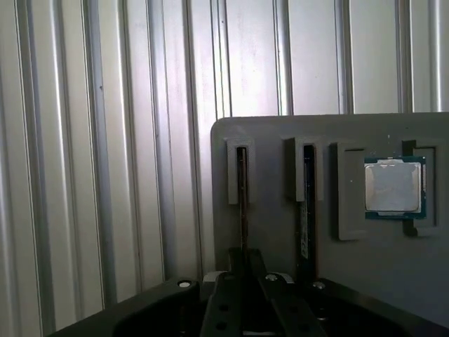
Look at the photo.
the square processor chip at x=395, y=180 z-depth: 15.9 cm.
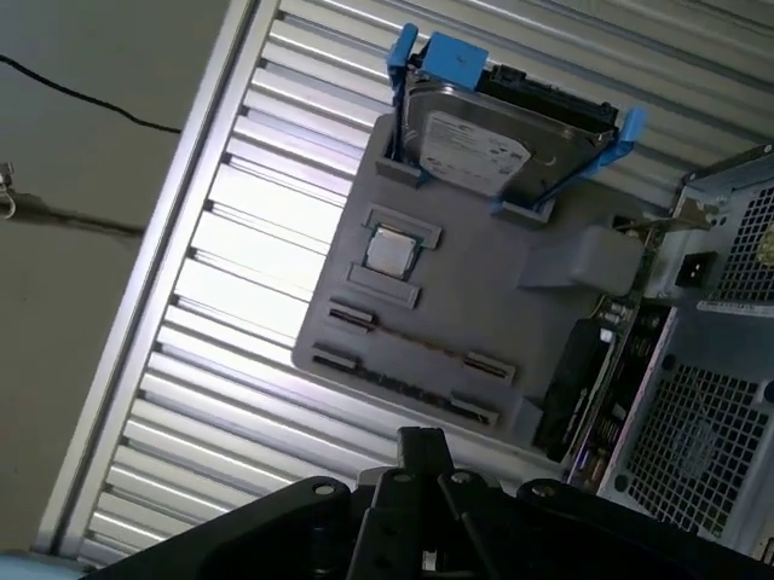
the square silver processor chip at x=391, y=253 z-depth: 35.3 cm.
